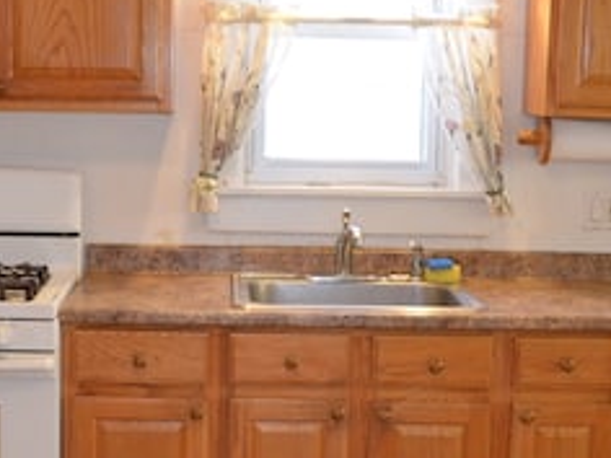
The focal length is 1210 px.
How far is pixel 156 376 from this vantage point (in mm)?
2948

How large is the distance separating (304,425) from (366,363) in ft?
0.71

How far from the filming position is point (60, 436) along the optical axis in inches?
115

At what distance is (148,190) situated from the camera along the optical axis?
3.51 m

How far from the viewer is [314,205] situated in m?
3.56

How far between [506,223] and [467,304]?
49 cm

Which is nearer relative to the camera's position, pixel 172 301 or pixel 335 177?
pixel 172 301

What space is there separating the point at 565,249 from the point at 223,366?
1.19 m

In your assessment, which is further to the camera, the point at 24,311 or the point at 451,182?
the point at 451,182

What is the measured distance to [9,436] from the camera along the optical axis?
2867 millimetres

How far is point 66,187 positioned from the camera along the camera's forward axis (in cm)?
336

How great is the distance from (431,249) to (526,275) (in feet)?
0.95

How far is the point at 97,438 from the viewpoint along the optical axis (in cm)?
295

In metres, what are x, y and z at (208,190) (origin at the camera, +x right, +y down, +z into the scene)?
(-0.28, -0.11, 3.45)

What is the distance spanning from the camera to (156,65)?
3156mm

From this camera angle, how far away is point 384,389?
2997mm

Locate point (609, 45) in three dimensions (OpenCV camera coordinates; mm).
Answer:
(783, -475, 3241)

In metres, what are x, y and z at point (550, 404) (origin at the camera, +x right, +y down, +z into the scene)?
(0.60, 0.43, 3.04)

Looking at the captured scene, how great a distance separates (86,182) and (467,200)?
1.11 meters

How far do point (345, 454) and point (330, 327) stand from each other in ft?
1.05

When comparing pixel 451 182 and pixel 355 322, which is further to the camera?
pixel 451 182
